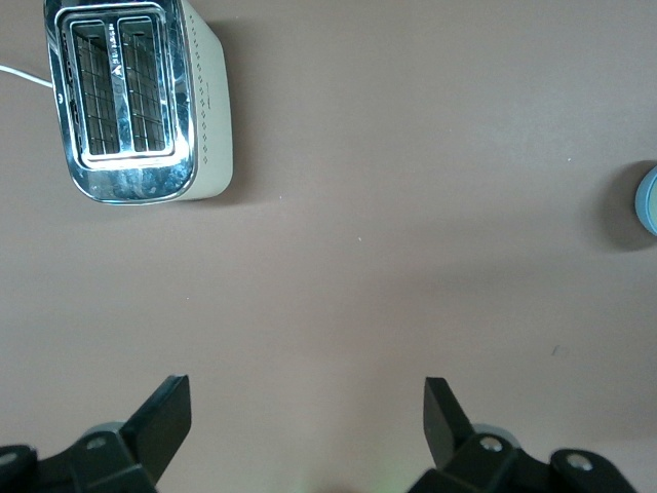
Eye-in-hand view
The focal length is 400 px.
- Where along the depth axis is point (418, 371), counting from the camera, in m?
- 0.655 m
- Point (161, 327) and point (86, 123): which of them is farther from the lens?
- point (161, 327)
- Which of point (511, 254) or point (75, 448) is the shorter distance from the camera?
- point (75, 448)
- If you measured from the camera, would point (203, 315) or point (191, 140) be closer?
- point (191, 140)
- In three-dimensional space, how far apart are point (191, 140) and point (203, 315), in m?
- 0.316 m
